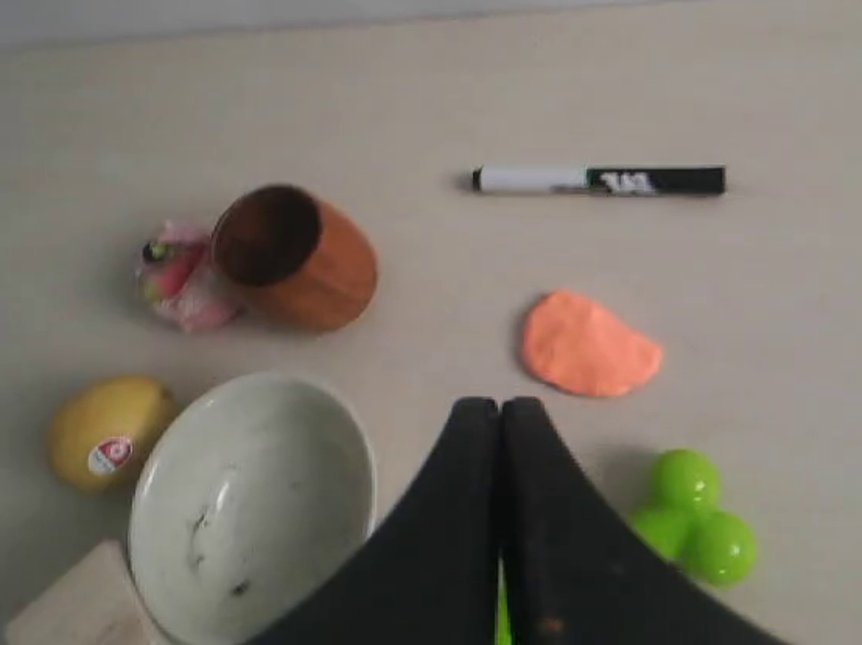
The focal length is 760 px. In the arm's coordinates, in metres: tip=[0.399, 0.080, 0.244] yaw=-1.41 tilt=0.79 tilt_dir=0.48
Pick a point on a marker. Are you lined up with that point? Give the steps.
Marker: at (604, 179)
Where the gripper would land if lowered vertically: (651, 520)
Gap right in the picture ≈ -0.017 m
Gap up in the picture ≈ 0.183 m
Picture right, in the arm's axes = (cos(yaw), sin(yaw)) = (cos(-1.41), sin(-1.41)) = (0.160, -0.987)
Picture up, in the arm's axes = (-sin(yaw), cos(yaw)) = (0.987, 0.160)
Move = gap right × picture right + gap up × picture up = -0.017 × (0.160, -0.987) + 0.183 × (0.987, 0.160) = (0.178, 0.046) m
Goal = tip + move = (0.399, 0.080) + (0.178, 0.046) = (0.577, 0.126) m
Distance to move = √(0.178² + 0.046²) = 0.184 m
Lined up (within 0.02 m)? 0.184 ≥ 0.02, so no
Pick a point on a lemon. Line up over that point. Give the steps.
Lemon: at (101, 435)
Where the gripper would land if lowered vertically: (651, 520)
Gap right in the picture ≈ -0.278 m
Gap up in the picture ≈ 0.041 m
Picture right, in the arm's axes = (cos(yaw), sin(yaw)) = (cos(-1.41), sin(-1.41)) = (0.160, -0.987)
Picture up, in the arm's axes = (-sin(yaw), cos(yaw)) = (0.987, 0.160)
Move = gap right × picture right + gap up × picture up = -0.278 × (0.160, -0.987) + 0.041 × (0.987, 0.160) = (-0.004, 0.281) m
Goal = tip + move = (0.399, 0.080) + (-0.004, 0.281) = (0.395, 0.361) m
Distance to move = √((-0.004)² + 0.281²) = 0.281 m
Lined up to begin with (within 0.02 m)? 0.281 ≥ 0.02, so no
